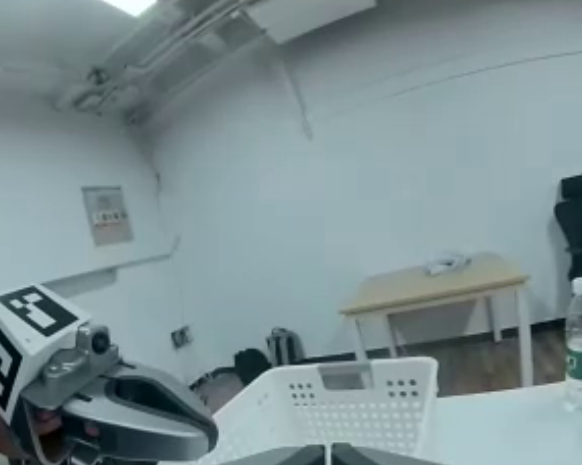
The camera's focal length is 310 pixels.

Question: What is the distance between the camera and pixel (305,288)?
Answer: Approx. 2.73 meters.

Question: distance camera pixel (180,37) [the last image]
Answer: Approx. 2.44 meters.

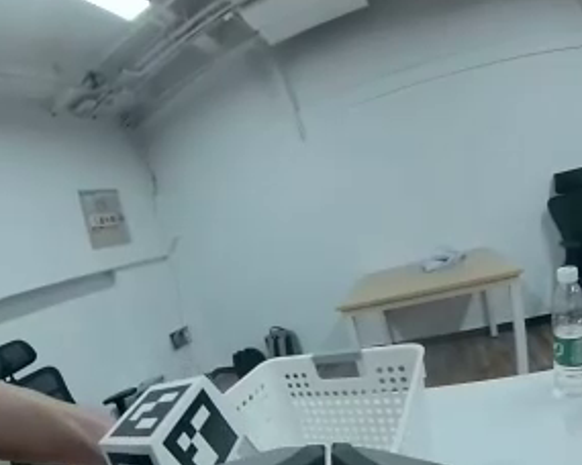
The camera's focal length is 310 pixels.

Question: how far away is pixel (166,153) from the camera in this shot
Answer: Approx. 3.29 meters.

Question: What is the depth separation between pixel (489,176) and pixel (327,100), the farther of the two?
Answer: Approx. 0.49 meters.

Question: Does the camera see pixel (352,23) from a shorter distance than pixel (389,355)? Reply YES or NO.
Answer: NO.

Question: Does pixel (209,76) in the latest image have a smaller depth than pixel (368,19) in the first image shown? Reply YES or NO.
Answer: NO.

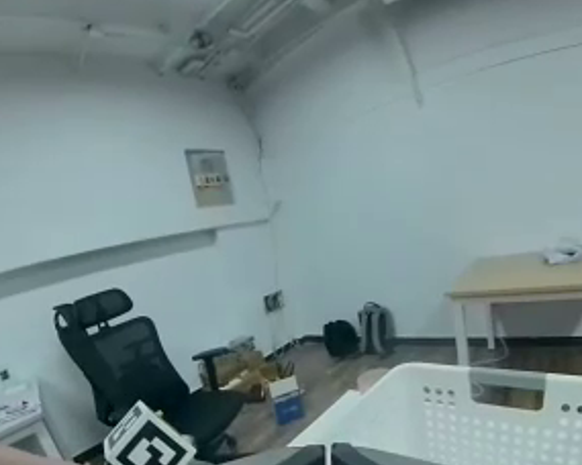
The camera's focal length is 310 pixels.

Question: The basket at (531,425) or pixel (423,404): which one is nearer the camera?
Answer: The basket at (531,425).

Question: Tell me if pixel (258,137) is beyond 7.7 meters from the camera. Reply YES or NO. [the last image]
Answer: NO.

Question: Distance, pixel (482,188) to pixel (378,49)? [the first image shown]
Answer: Approx. 1.41 meters.

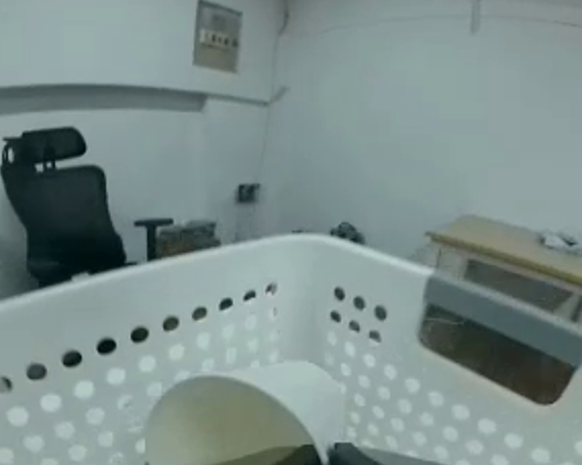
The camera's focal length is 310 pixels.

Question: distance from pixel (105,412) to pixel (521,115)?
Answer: Approx. 2.37 meters.

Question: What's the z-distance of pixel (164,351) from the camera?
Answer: Approx. 0.15 meters.

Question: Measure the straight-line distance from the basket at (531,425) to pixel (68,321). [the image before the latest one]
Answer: Approx. 2.11 meters.

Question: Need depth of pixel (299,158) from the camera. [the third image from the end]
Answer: Approx. 2.72 meters.

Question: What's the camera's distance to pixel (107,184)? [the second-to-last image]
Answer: Approx. 2.31 meters.

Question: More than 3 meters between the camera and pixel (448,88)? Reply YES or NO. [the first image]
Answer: NO.

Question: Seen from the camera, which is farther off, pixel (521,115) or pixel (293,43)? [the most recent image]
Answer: Pixel (293,43).

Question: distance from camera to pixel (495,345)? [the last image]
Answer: Approx. 1.66 meters.

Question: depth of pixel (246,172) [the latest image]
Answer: Approx. 3.12 meters.

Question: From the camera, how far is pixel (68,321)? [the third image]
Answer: Approx. 1.60 meters.

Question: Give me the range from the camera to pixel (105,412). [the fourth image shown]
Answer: Approx. 0.13 meters.

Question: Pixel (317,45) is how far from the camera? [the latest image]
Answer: Approx. 2.64 meters.

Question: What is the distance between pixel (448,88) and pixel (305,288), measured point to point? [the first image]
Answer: Approx. 2.05 meters.

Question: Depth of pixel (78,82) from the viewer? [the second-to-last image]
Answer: Approx. 2.24 meters.

